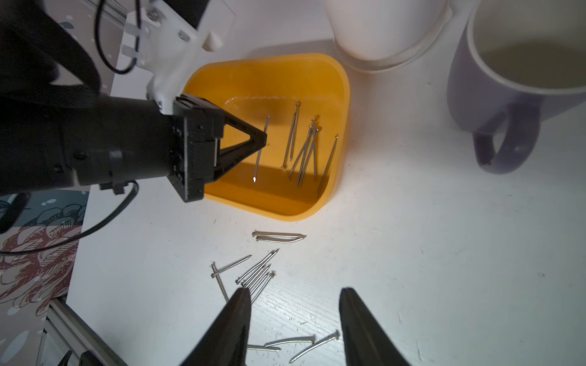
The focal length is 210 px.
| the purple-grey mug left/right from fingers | Right: 5in |
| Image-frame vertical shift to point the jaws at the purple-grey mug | Up |
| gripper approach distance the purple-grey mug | 3in |
